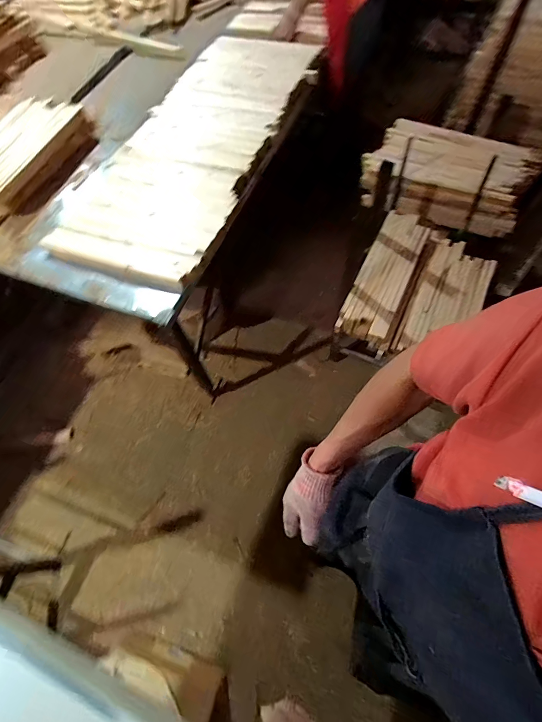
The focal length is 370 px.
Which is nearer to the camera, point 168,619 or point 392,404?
point 392,404

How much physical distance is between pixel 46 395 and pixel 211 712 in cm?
124.6

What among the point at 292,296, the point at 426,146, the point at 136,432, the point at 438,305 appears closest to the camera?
the point at 438,305

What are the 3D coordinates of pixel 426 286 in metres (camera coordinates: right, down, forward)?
(0.508, -0.243, 1.205)

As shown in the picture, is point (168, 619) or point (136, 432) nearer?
point (168, 619)

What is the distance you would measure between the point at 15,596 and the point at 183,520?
22.92 inches

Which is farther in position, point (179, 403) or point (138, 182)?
point (179, 403)

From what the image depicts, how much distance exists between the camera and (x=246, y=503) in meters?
1.402

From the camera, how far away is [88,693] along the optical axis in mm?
445

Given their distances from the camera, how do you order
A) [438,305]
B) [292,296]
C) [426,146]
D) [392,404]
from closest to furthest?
[392,404], [438,305], [426,146], [292,296]

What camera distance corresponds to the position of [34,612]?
1209 mm

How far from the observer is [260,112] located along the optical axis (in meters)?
1.342

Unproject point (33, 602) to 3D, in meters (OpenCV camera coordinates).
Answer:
(-0.794, 0.805, 1.228)

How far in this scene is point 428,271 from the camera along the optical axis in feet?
4.003

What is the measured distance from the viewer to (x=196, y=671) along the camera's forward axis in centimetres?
113.6

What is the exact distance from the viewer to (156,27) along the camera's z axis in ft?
5.722

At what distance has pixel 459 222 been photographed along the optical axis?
1319 mm

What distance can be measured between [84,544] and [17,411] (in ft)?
1.934

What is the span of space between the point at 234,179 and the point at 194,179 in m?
0.128

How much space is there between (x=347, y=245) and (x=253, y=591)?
1.406m

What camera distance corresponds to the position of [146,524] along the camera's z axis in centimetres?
131.7

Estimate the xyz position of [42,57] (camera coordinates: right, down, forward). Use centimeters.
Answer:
(-106.6, -141.5, 171.5)

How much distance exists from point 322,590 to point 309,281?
1280mm
